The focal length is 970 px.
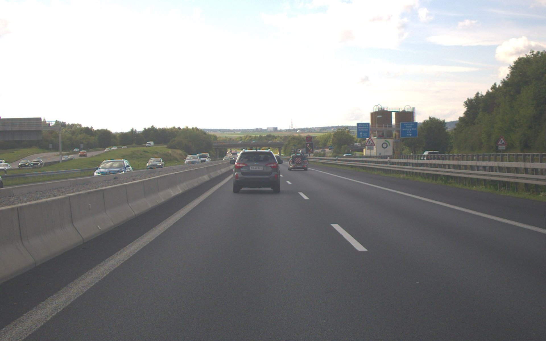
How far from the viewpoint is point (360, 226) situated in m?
20.7

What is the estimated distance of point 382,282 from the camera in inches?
459

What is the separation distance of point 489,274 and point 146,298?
15.0ft

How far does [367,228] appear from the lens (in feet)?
64.4

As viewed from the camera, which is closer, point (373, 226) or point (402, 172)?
point (373, 226)

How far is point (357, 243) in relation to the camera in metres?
16.7

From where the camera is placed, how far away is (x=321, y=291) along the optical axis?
1084cm

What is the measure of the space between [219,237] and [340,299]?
315 inches

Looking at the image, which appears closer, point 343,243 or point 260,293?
point 260,293

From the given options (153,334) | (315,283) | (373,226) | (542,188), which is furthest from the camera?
(542,188)

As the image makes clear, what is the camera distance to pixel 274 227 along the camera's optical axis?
66.5 ft

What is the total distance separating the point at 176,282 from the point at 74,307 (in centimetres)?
205

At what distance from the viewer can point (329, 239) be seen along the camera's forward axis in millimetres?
17375

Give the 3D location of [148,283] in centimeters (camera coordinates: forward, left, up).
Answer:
(1153, 145, -137)

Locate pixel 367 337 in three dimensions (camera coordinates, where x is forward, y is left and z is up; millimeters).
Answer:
(8161, -805, -1418)

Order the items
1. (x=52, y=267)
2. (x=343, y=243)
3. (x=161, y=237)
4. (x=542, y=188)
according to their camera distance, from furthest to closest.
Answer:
(x=542, y=188) > (x=161, y=237) > (x=343, y=243) > (x=52, y=267)

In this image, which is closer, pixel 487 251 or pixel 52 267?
pixel 52 267

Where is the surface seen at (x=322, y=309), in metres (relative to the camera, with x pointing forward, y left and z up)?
(9.70, -0.51, -1.41)

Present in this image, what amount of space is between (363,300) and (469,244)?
6.65 meters

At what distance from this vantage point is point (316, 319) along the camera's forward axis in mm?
9039

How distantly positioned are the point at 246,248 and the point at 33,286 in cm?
516

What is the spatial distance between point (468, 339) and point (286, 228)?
1192 centimetres

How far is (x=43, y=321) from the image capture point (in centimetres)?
896
